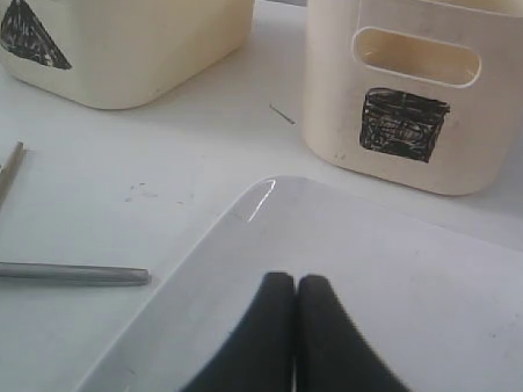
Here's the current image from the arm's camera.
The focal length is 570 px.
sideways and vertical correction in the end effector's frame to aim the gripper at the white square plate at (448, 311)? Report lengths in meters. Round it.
0.09 right, 0.13 down
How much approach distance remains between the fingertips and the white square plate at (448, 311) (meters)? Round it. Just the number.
0.18
